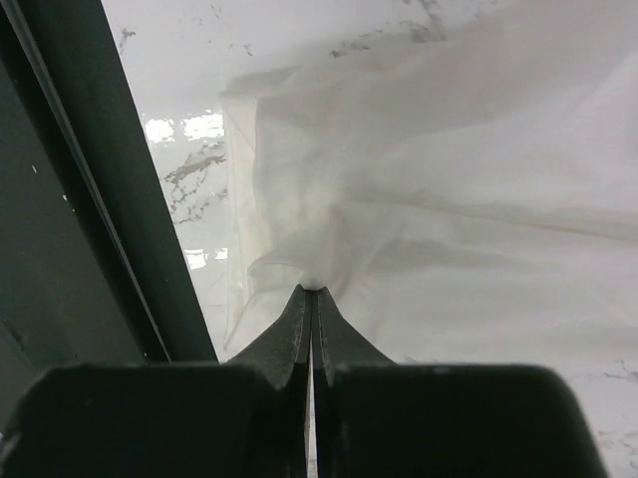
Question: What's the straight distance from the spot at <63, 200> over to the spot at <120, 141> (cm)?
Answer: 3.9

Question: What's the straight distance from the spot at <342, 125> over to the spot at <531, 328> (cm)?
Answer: 14.5

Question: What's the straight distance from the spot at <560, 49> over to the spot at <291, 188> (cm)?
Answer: 10.8

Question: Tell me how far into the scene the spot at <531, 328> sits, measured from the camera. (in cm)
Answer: 19.9

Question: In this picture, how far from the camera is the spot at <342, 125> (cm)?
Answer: 14.6

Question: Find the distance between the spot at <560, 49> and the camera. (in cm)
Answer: 13.4

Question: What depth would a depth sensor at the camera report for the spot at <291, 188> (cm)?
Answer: 15.8

